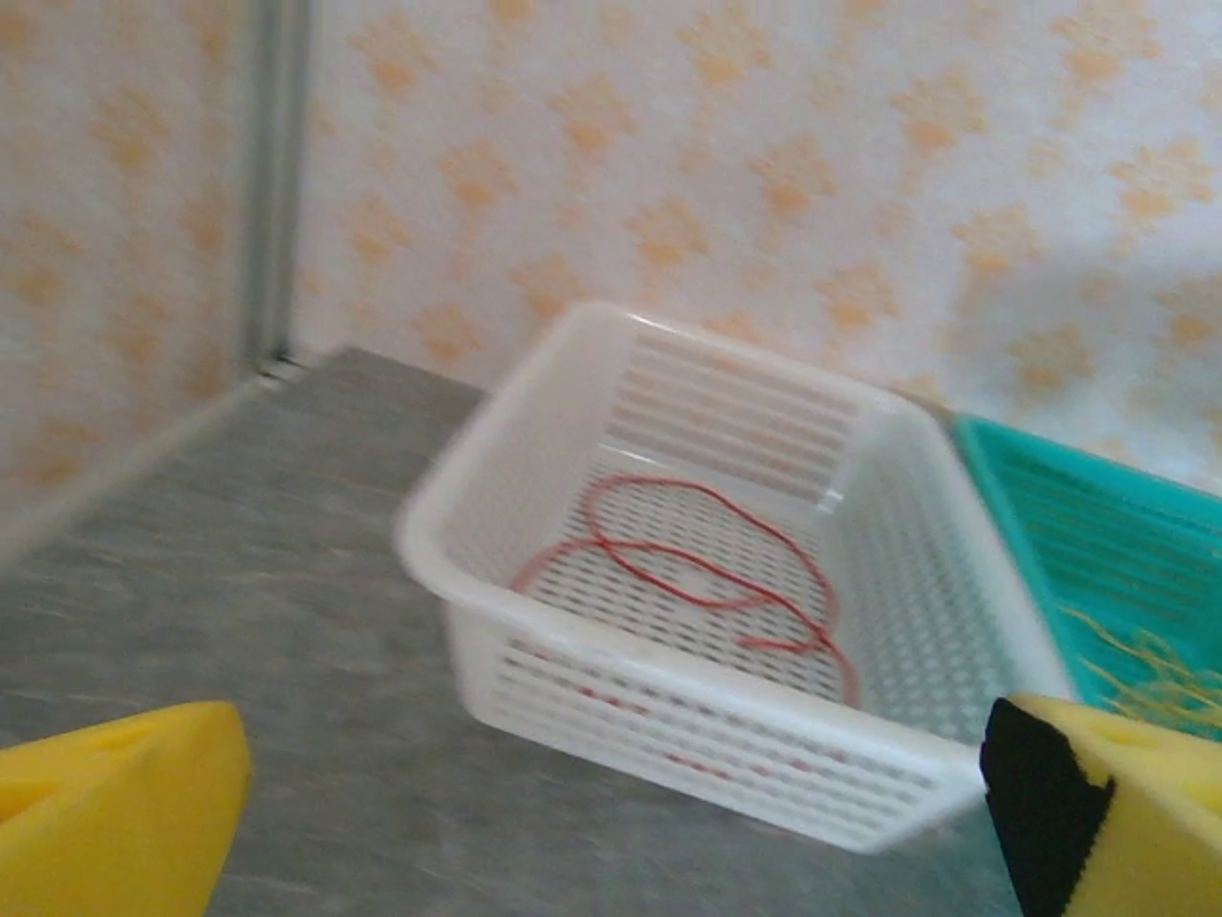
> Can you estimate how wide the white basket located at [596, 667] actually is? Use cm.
26.4
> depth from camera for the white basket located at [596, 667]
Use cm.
26.0
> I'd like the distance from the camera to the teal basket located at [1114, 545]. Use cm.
54.3
